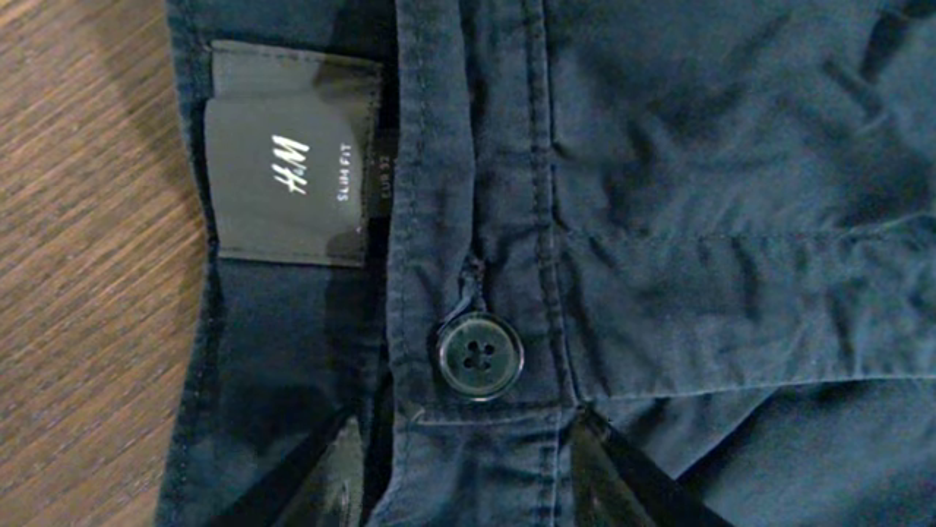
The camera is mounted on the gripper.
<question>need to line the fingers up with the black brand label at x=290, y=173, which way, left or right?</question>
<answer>Left</answer>
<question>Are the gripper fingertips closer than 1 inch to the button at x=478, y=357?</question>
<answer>Yes</answer>
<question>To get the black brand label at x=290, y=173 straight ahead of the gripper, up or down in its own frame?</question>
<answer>Up</answer>
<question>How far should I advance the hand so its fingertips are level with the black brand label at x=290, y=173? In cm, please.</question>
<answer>Approximately 1.9 centimetres</answer>
